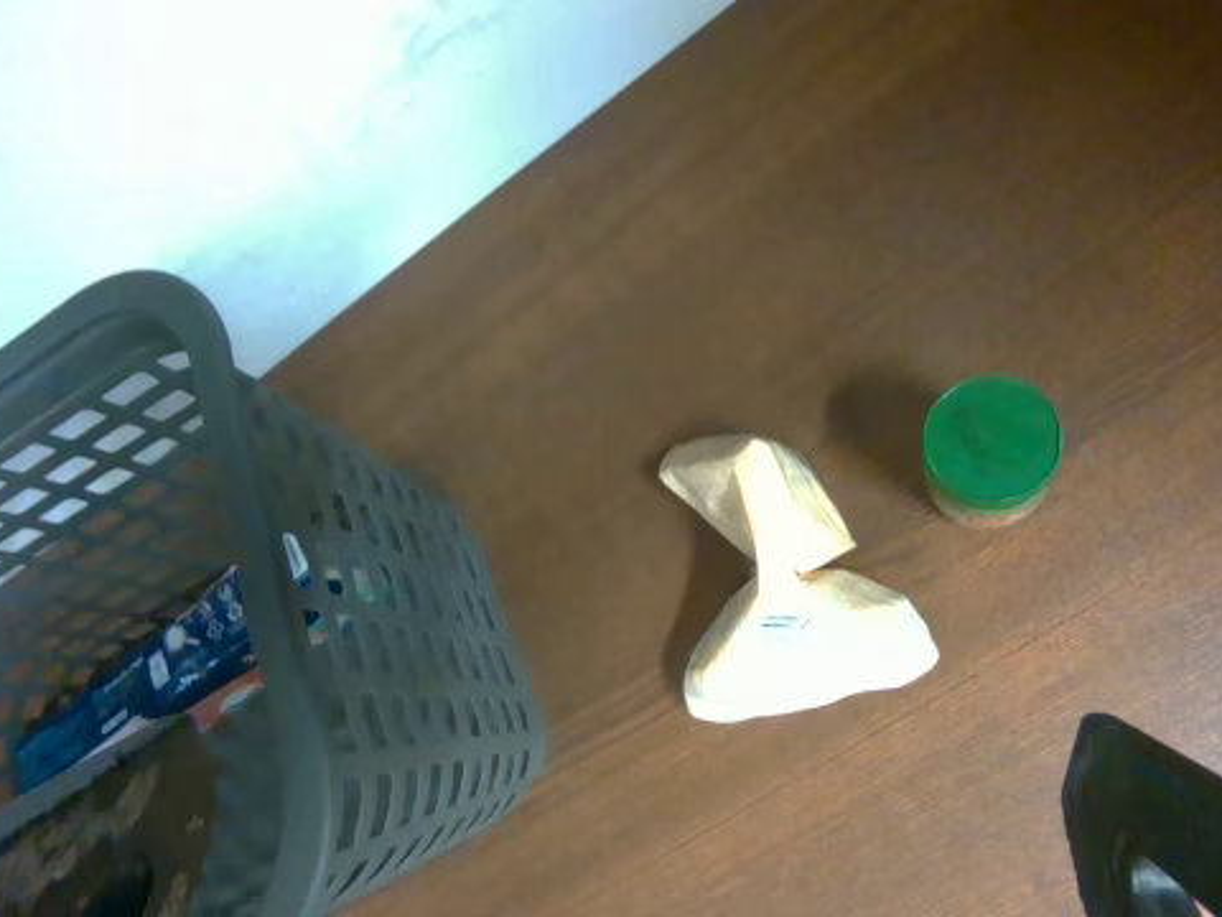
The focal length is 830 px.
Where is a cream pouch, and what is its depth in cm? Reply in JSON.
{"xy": [795, 625], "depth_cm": 44.4}
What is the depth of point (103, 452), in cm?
43.9
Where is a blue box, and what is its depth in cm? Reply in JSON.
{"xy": [131, 694], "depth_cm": 53.6}
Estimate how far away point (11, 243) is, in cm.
50.5
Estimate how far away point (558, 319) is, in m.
0.618
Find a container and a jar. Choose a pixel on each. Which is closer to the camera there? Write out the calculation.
Container: at (390, 689), depth ≈ 35.8 cm
Jar: at (991, 439), depth ≈ 41.3 cm
Comparison: 35.8 < 41.3
Closer: container
